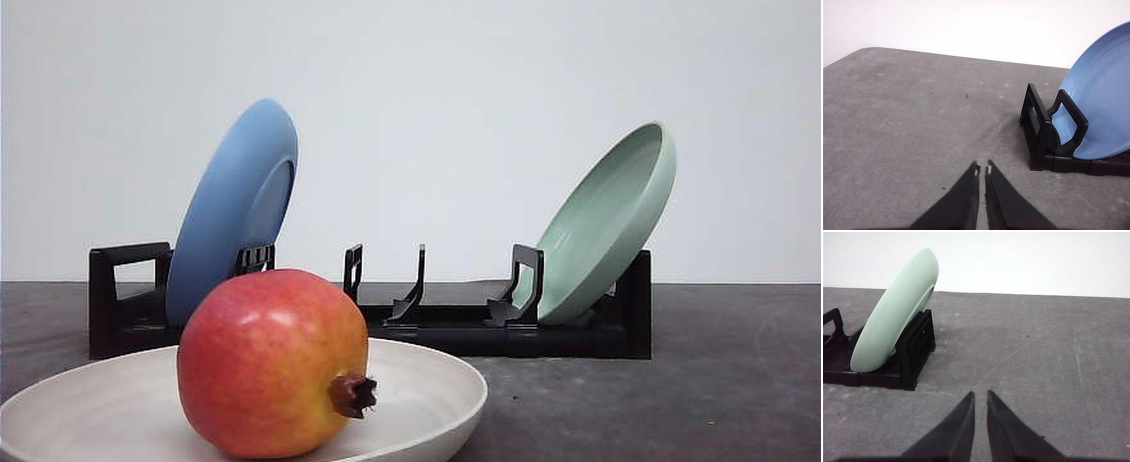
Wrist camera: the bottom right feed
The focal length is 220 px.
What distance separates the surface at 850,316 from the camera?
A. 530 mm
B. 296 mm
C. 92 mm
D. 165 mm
A
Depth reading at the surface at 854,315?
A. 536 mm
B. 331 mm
A
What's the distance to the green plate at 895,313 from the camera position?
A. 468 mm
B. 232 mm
B
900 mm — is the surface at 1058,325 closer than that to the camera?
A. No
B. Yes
B
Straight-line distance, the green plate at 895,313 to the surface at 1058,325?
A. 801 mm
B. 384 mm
B
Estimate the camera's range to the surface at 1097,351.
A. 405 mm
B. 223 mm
A
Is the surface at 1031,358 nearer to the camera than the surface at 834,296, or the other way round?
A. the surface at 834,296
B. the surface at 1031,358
B
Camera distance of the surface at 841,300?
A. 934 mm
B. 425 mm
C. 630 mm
C
